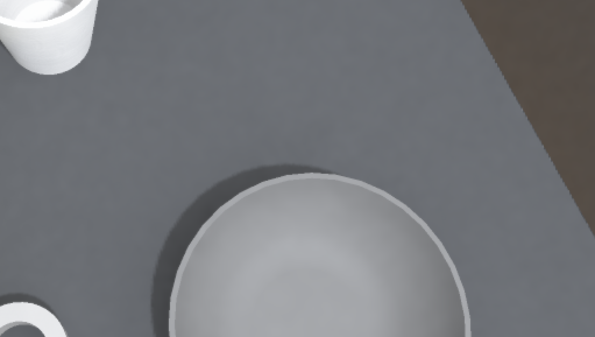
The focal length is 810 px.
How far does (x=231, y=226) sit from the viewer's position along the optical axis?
445 millimetres

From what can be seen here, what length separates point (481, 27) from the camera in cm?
107.9

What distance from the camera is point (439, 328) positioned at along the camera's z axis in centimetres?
45.3

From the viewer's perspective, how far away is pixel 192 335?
42.8 cm

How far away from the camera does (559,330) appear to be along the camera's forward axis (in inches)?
19.32

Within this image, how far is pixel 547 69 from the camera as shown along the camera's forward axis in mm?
989

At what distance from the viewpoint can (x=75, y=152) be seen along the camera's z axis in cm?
46.4

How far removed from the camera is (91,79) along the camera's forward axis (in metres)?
0.478

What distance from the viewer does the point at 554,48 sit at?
0.962 m
